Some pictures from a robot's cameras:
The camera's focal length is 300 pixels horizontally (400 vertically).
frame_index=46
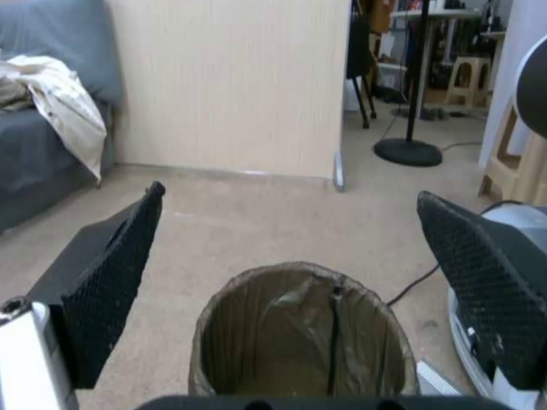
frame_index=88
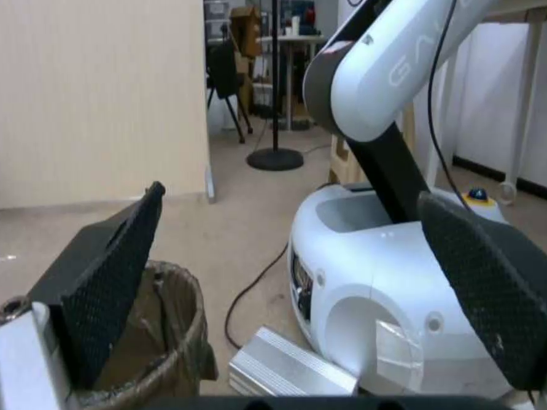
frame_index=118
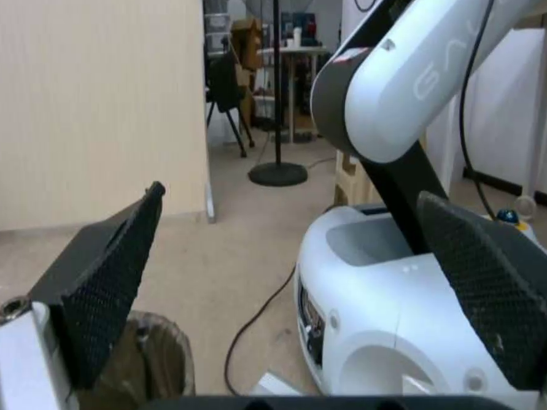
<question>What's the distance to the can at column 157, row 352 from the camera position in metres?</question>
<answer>0.39</answer>
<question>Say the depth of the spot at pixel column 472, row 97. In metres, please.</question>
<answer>1.76</answer>
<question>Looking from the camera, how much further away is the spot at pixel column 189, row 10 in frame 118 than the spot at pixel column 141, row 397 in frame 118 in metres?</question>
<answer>0.85</answer>
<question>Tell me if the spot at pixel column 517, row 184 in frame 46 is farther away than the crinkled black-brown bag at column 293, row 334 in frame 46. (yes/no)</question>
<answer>Yes.</answer>
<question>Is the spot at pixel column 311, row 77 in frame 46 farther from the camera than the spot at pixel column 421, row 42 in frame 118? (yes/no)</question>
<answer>Yes.</answer>
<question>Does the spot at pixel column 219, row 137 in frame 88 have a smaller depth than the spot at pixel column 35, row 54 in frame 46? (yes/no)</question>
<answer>No.</answer>
